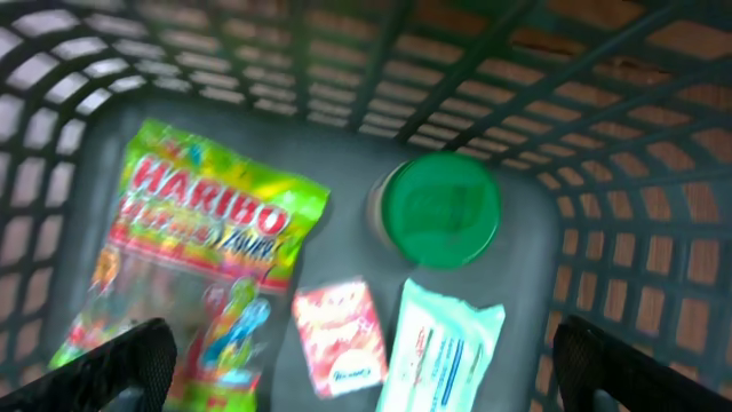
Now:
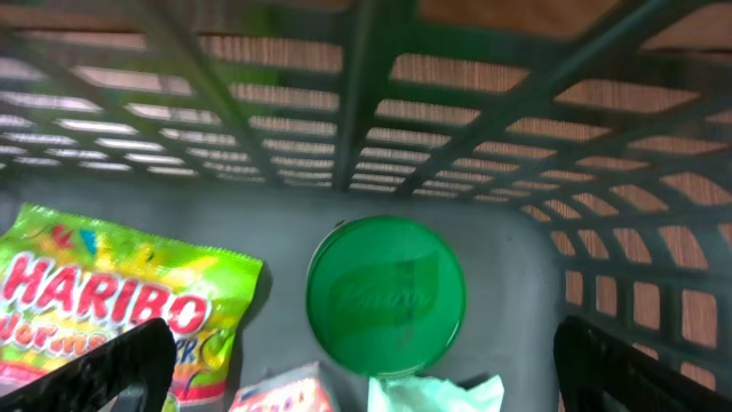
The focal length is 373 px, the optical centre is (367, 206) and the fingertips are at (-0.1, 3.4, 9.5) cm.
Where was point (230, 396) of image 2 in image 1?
[291, 291]
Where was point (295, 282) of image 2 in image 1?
[352, 211]
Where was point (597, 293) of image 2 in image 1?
[588, 245]
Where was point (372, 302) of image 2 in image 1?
[434, 211]
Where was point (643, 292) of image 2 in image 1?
[622, 240]
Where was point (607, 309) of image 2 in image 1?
[594, 256]
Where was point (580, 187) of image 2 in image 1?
[590, 154]
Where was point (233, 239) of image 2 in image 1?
[307, 171]
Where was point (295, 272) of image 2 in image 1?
[353, 204]
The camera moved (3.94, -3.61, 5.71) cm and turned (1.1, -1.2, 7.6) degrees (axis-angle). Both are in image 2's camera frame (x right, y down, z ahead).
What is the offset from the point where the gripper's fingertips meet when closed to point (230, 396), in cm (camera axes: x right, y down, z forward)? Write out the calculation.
Same point in image 1: (291, 291)
Lens distortion: small
With the camera's turn undone = (291, 291) rotated by (-1.1, 1.2, -7.6) degrees = (311, 307)
Parallax in y = 307 − 396 = -89 px
Pixels from centre = 307 − 206 = 101 px
Depth = (focal length × move down − pixels from centre × move ahead) / parallax = (373 × (-3.61) − 101 × 5.71) / (-89) = (-1346.53 − 576.71) / (-89) = -1923.24 / (-89) = 21.6 cm
Right of the camera ≈ -8.1 cm
Down from the camera ≈ 11.1 cm
From the fingertips = (right, down, depth) − fingertips = (-8.1, 11.1, 21.6) − (-0.1, 3.4, 9.5) = (-8.0, 7.7, 12.1) cm
Between the fingers? no
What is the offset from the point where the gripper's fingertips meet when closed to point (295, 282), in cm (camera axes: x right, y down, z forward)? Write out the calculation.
Same point in image 1: (352, 211)
Lens distortion: small
With the camera's turn undone = (352, 211) rotated by (-1.1, 1.2, -7.6) degrees = (361, 220)
Parallax in x = 361 − 295 = 66 px
Pixels from centre = 361 − 367 = -6 px
Depth = (focal length × move right − pixels from centre × move ahead) / parallax = (373 × 3.94 − (-6) × 5.71) / 66 = (1469.62 − (-34.26)) / 66 = 1503.88 / 66 = 22.8 cm
Right of the camera = (x − centre x) × depth / focal length = (295 − 367) × 22.8 / 373 = -4.4 cm
Down from the camera = (y − centre y) × depth / focal length = (282 − 206) × 22.8 / 373 = 4.6 cm
From the fingertips = (right, down, depth) − fingertips = (-4.4, 4.6, 22.8) − (-0.1, 3.4, 9.5) = (-4.3, 1.2, 13.3) cm
Between the fingers? no
